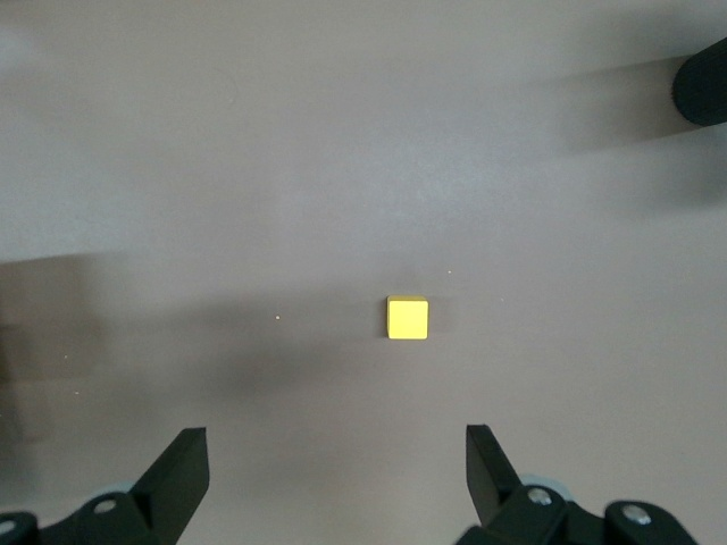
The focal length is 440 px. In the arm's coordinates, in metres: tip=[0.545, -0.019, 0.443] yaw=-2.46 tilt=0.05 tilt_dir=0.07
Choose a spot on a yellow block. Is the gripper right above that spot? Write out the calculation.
Yellow block: pixel (407, 317)
Going straight down, the gripper lands at: (367, 288)
Offset right in the image ≈ 0.052 m
Offset up in the image ≈ -0.033 m
Image right, in the arm's axes = (cos(yaw), sin(yaw)) = (cos(-2.46), sin(-2.46)) = (-0.777, -0.630)
Image up, in the arm's axes = (-sin(yaw), cos(yaw)) = (0.630, -0.777)
Move = offset right * image right + offset up * image up = 0.052 * (-0.777, -0.630) + (-0.033) * (0.630, -0.777) = (-0.061, -0.007) m
Target = tip + move = (0.545, -0.019) + (-0.061, -0.007) = (0.484, -0.026) m
Length of the move = sqrt((-0.061)^2 + (-0.007)^2) = 0.061 m
Lined up (within 0.02 m)? 0.061 >= 0.02, so no
